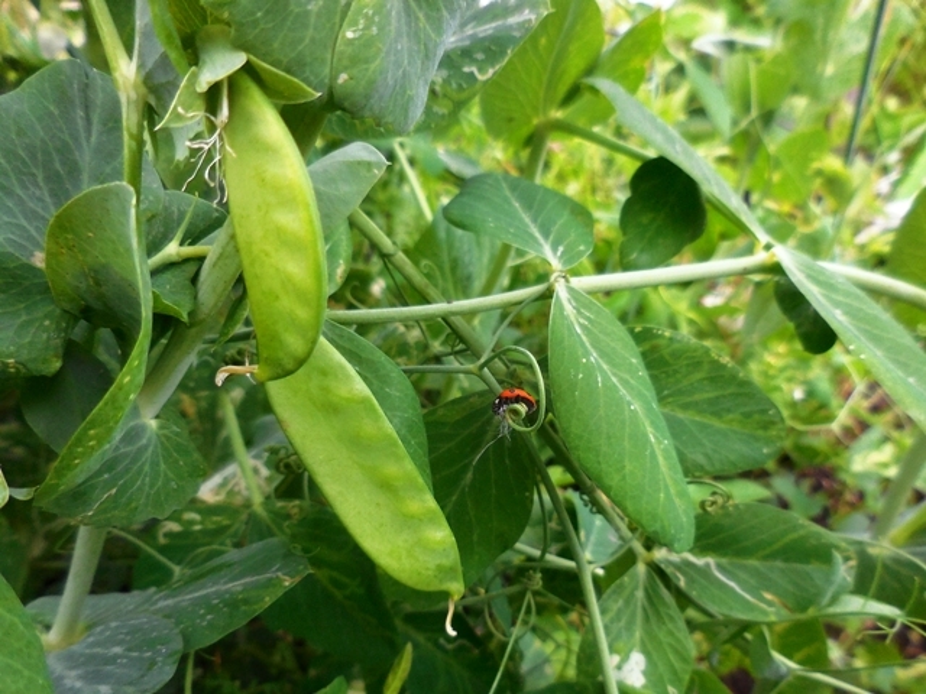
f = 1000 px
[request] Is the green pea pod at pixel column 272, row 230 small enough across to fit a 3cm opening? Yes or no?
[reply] yes
